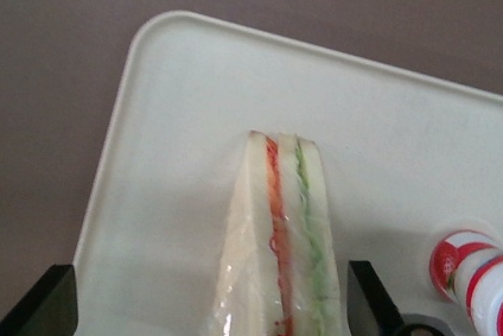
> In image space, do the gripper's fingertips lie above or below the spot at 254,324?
above
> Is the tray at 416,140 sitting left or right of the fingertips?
right
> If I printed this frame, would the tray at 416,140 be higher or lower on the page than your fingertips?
higher
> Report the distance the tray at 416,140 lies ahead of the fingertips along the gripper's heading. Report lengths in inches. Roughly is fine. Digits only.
6
